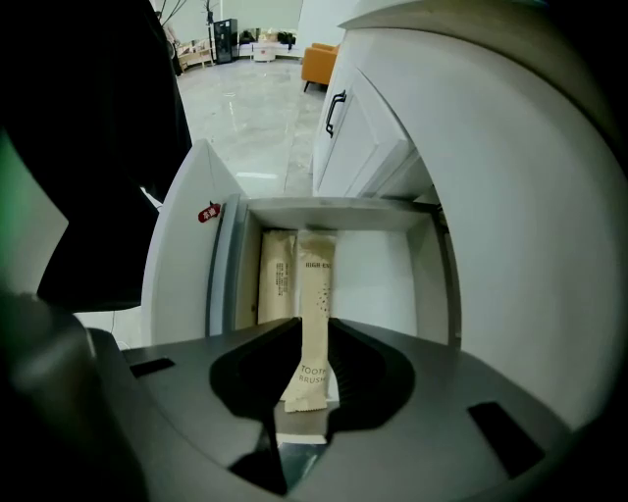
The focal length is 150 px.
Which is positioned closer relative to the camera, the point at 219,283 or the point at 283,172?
the point at 219,283

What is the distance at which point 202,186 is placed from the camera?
10.2 centimetres

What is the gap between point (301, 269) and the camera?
0.173 meters

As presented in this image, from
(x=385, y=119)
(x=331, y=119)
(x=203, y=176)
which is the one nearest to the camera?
(x=203, y=176)

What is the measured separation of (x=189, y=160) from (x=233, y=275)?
10.5 centimetres

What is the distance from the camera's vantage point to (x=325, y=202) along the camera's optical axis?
0.150 m

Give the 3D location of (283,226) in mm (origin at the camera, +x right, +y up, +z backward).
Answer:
(-37, 26, -180)

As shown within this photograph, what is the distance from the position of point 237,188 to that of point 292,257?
104 millimetres

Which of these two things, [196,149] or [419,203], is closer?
[196,149]

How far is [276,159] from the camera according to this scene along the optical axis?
33.66 inches

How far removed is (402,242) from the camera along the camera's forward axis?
182mm

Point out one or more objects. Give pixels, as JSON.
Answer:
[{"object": "tan paper toothbrush packet", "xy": [314, 290]}, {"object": "open white drawer", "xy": [385, 279]}]

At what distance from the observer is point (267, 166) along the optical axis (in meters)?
0.830

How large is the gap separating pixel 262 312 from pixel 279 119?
1.466 m

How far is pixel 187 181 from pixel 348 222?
6.40 inches

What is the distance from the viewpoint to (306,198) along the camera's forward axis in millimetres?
152

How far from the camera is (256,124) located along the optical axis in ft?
3.133

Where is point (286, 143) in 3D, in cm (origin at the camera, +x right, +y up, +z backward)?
(-19.3, 74.2, -91.3)
